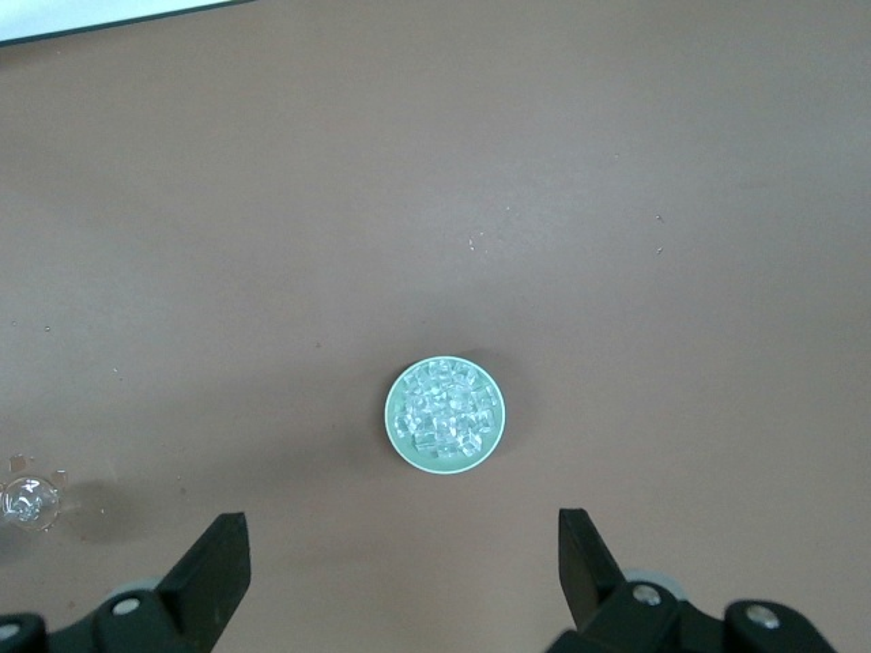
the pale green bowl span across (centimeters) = 14
